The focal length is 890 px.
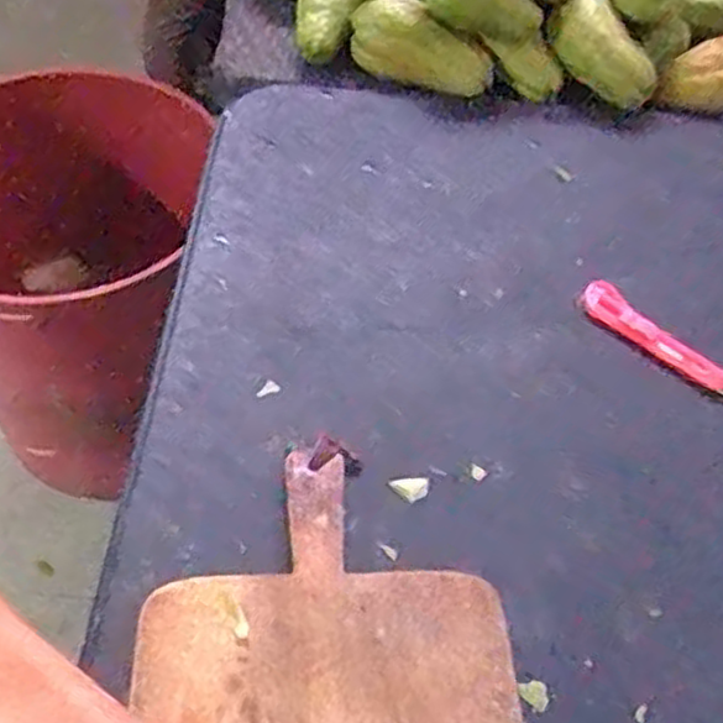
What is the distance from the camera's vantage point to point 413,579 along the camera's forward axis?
595 millimetres

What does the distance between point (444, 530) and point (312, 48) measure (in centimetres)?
58.9

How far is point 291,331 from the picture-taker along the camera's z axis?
749 millimetres

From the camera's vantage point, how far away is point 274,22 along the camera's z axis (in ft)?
3.36

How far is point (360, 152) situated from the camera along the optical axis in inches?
34.96

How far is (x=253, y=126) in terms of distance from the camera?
88.4 centimetres

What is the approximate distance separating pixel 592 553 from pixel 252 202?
43.5cm

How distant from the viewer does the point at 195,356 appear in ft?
2.37

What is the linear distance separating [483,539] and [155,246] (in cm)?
98.7

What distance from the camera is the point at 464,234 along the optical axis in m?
0.83

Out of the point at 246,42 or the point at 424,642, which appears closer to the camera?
the point at 424,642

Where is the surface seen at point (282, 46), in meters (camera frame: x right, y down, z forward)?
(-0.090, -0.360, 1.007)

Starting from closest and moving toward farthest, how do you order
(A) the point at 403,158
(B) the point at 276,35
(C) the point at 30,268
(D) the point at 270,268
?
(D) the point at 270,268, (A) the point at 403,158, (B) the point at 276,35, (C) the point at 30,268

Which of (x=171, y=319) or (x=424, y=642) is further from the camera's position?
(x=171, y=319)

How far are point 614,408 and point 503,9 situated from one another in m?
0.44

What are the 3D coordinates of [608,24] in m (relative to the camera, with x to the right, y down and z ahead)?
(0.255, -0.348, 0.914)

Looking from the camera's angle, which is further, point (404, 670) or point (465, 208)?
point (465, 208)

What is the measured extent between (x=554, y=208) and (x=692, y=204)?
160 millimetres

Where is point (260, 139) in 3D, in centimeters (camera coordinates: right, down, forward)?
(-10.0, -22.0, 87.3)

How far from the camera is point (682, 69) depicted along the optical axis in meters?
0.96

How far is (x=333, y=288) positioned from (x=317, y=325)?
0.138ft

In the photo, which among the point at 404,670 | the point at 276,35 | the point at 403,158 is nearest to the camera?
the point at 404,670

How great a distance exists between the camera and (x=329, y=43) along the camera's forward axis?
96.8 cm
